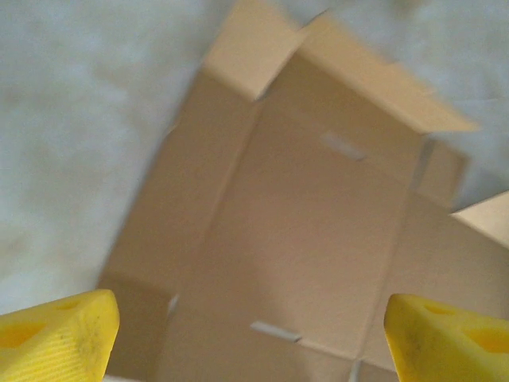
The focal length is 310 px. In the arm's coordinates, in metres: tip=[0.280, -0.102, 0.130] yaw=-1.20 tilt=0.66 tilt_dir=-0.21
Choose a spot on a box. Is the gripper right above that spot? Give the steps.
Box: pixel (303, 214)
Where the gripper would land: (180, 259)
Offset right in the picture ≈ 0.089 m
Offset up in the picture ≈ 0.030 m
Picture right, in the arm's axes = (cos(yaw), sin(yaw)) = (cos(-1.20), sin(-1.20)) = (0.362, -0.932)
Picture up, in the arm's axes = (-sin(yaw), cos(yaw)) = (0.932, 0.362)
Move = offset right × picture right + offset up × picture up = 0.089 × (0.362, -0.932) + 0.030 × (0.932, 0.362) = (0.060, -0.072) m
Goal = tip + move = (0.280, -0.102) + (0.060, -0.072) = (0.340, -0.174) m
Distance to move = √(0.060² + (-0.072)²) = 0.094 m
Lined up (within 0.02 m)? 0.094 ≥ 0.02, so no
